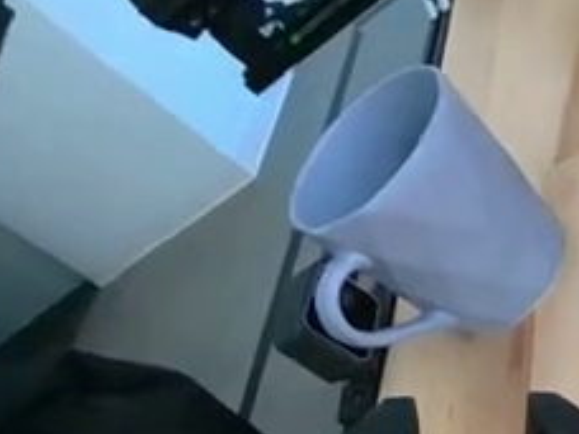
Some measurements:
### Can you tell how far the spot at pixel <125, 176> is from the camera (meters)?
3.586 m

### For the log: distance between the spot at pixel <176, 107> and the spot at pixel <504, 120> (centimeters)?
300.0 cm

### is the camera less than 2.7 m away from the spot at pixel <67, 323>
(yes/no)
no

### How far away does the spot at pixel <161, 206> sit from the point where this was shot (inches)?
144.0 in

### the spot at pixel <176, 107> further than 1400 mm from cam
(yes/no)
yes

